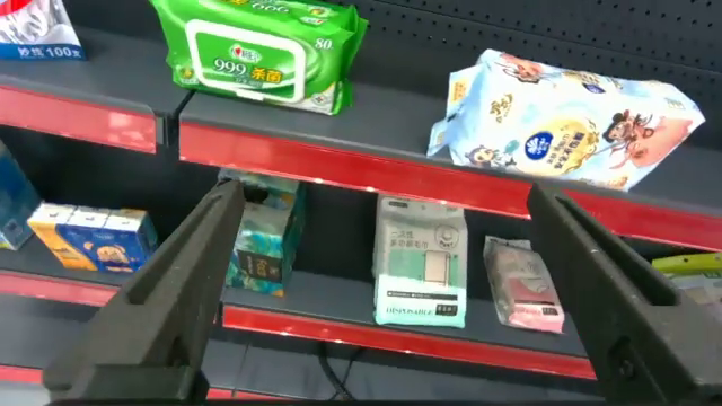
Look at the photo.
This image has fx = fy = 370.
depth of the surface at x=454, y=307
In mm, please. 690 mm
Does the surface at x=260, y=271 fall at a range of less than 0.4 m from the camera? no
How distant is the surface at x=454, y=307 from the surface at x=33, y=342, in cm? 94 cm
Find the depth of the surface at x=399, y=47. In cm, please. 56 cm
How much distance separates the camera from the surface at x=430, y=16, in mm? 559 mm
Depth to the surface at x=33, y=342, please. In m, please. 0.83 m
